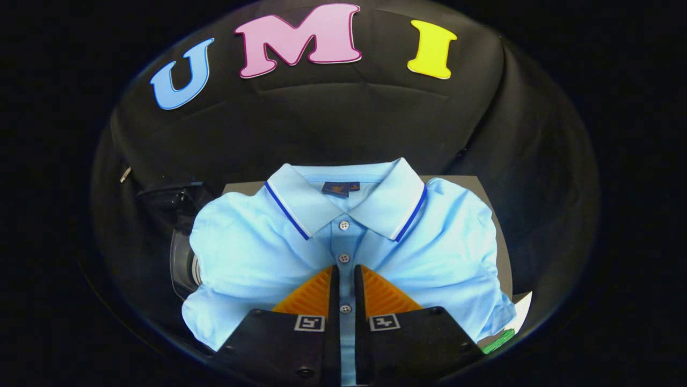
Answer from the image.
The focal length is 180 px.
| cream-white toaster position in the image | Not found |
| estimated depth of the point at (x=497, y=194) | 0.512 m |
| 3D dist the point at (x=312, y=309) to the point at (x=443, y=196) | 0.174 m |
